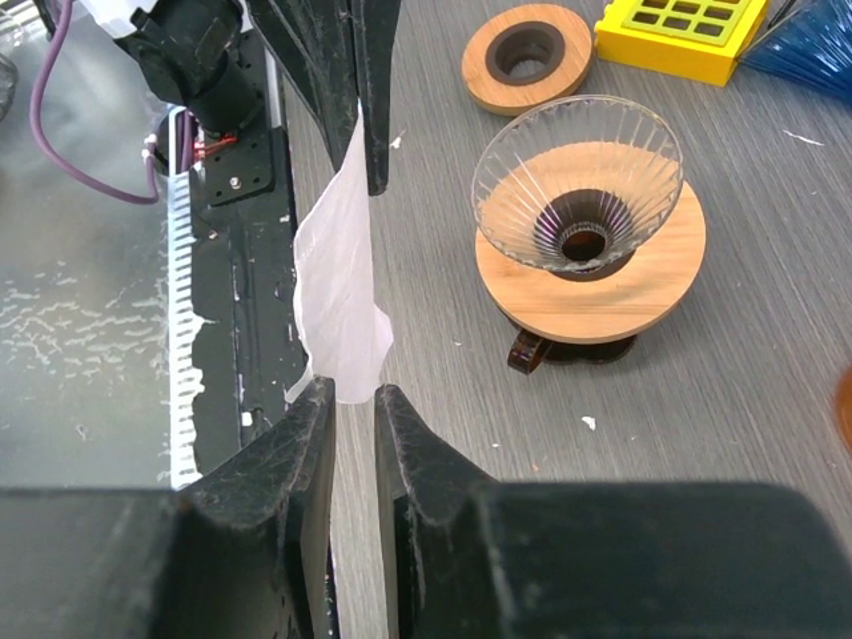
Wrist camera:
Only counting the approach direction, the blue ribbed cone is forward of the fingertip plane by 10.8 inches.
The lateral offset of the blue ribbed cone from the gripper fingertips is 11.5 inches to the right.
